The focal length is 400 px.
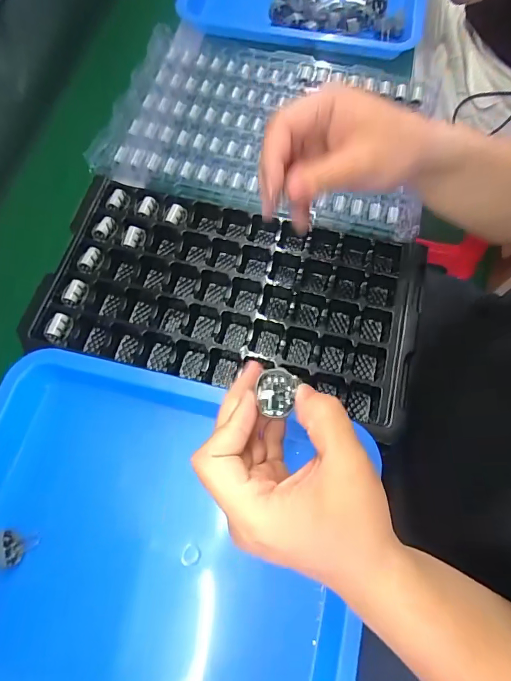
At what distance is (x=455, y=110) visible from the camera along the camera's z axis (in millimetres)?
680

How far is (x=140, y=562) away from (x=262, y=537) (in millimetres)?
317

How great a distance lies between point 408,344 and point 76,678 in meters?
0.423

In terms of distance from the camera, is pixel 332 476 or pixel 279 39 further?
pixel 279 39

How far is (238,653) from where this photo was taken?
18.21 inches

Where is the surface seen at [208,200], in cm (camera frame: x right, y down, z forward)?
(-5.2, -15.6, 43.5)

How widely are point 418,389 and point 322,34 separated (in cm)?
47.2

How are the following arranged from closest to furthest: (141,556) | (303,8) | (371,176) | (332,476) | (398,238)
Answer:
(332,476) → (371,176) → (398,238) → (141,556) → (303,8)

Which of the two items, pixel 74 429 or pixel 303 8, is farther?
pixel 303 8

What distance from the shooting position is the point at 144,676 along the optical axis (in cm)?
42.4

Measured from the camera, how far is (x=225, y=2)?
657mm

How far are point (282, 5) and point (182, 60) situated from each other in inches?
6.65

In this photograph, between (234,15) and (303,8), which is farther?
(234,15)

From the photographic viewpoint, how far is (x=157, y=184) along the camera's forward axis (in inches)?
17.46

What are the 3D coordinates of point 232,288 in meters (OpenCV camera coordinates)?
(-0.022, -0.054, 0.400)

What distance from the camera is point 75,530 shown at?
432 millimetres

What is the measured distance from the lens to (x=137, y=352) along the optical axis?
0.406 meters

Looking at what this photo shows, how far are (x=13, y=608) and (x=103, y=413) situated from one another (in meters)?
0.173

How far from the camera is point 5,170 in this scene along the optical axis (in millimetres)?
1881

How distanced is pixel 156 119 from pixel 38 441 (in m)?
0.377

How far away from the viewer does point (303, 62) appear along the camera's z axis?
481 millimetres

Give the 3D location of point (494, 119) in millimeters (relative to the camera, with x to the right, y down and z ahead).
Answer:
(426, -394, 664)

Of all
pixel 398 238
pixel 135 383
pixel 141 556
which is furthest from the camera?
pixel 141 556
